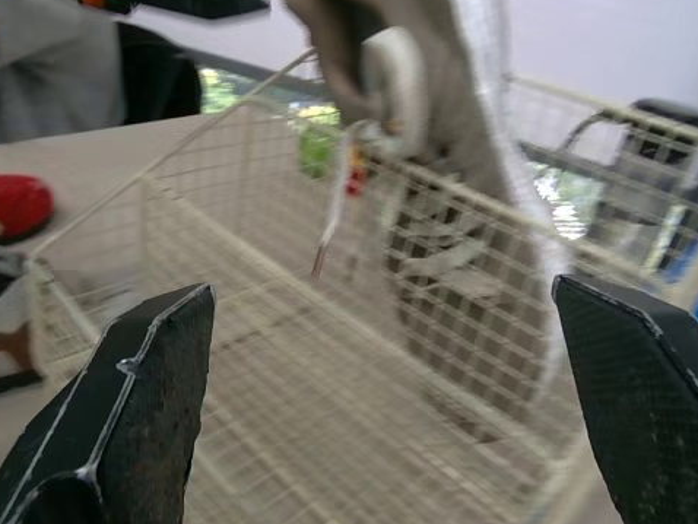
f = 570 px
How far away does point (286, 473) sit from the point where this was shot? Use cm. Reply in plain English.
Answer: In this image, the depth of point (286, 473) is roughly 32.2 cm.
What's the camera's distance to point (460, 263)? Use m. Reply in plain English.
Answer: In this image, the depth of point (460, 263) is roughly 0.276 m.
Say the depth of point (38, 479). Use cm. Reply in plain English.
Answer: Measured from the camera, point (38, 479) is 5.8 cm away.
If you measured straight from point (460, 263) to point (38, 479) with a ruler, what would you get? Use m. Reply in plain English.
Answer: A straight line from point (460, 263) to point (38, 479) would be 0.235 m long.
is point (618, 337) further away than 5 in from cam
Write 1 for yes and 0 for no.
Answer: 0
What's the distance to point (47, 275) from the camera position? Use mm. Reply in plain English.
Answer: From the viewpoint of this photo, point (47, 275) is 298 mm away.
